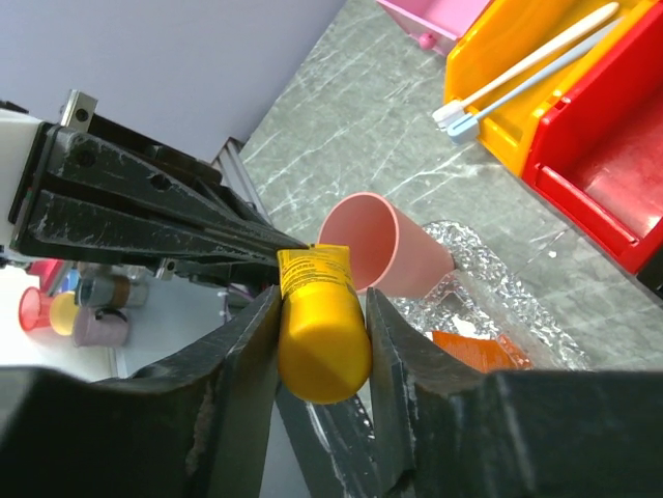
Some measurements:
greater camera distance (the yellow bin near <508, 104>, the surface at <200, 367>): The yellow bin near <508, 104>
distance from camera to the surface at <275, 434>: 52.9 centimeters
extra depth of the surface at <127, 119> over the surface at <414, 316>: 23.9 centimeters
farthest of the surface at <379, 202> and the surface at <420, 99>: The surface at <420, 99>
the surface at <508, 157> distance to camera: 37.0 centimeters
